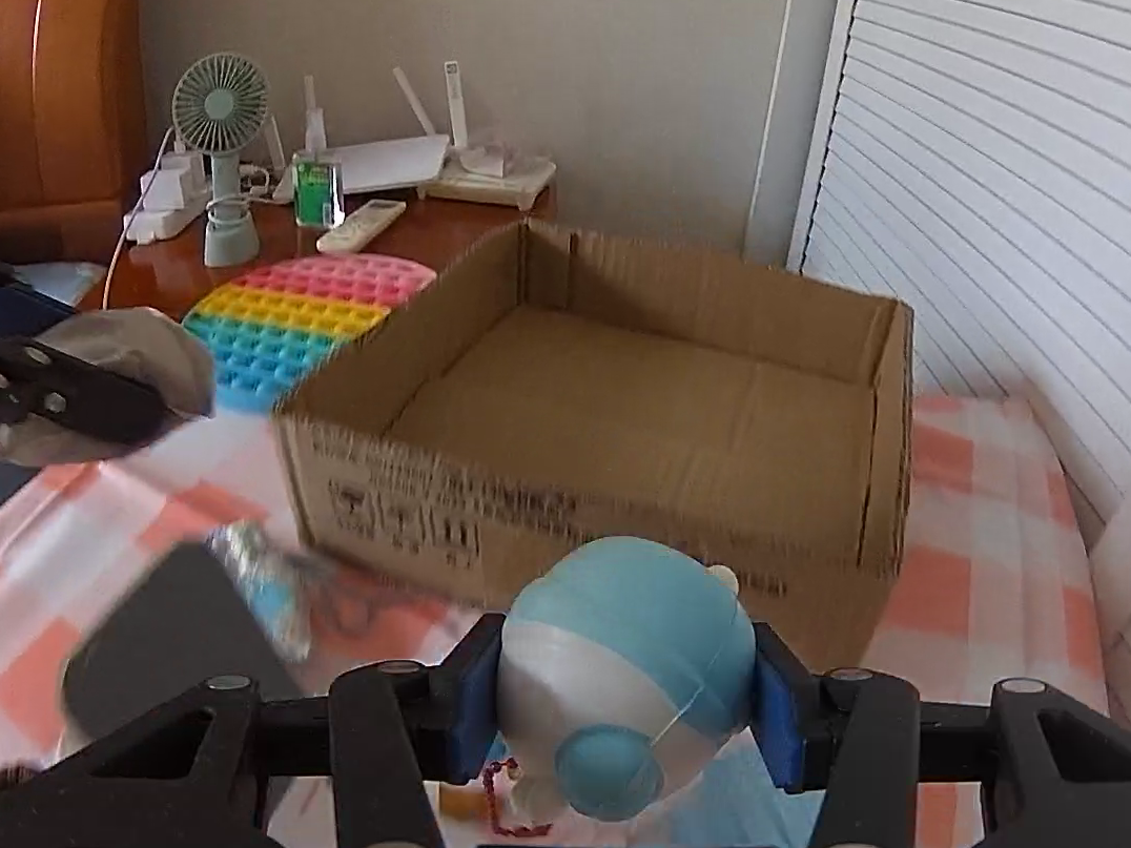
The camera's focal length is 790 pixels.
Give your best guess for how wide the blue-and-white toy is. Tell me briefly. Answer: To grasp the blue-and-white toy, the gripper must open about 1.5 in.
